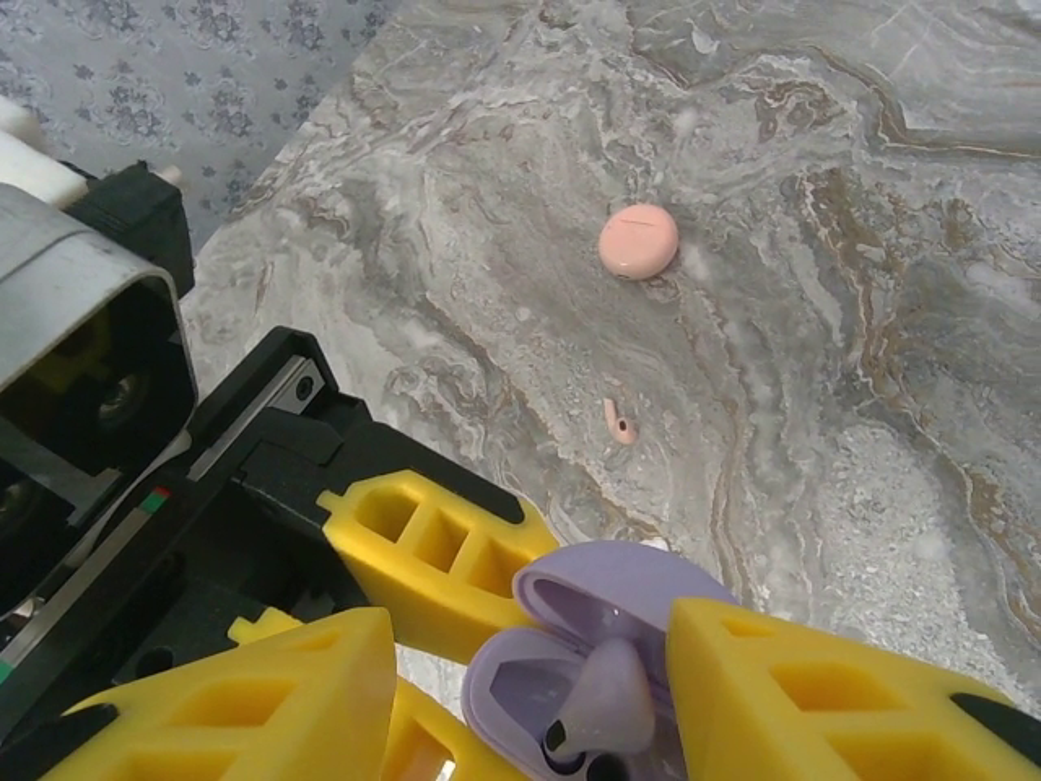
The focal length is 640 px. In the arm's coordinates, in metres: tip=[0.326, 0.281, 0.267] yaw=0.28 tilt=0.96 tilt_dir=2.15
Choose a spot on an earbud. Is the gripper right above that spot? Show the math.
Earbud: pixel (605, 715)
Spot straight below the gripper: (570, 641)
Error right in the image: about 0.006 m
Error up in the image: about -0.011 m
Image right, in the arm's axes = (cos(yaw), sin(yaw)) = (cos(0.28), sin(0.28)) = (0.961, 0.276)
Image up, in the arm's axes = (-sin(yaw), cos(yaw)) = (-0.276, 0.961)
Move = error right * image right + error up * image up = 0.006 * (0.961, 0.276) + (-0.011) * (-0.276, 0.961) = (0.009, -0.009) m
New position = tip + move = (0.326, 0.281) + (0.009, -0.009) = (0.335, 0.272) m
Distance to move = sqrt(0.009^2 + (-0.009)^2) = 0.013 m
Lined up (within 0.02 m)? 0.013 < 0.02, so yes
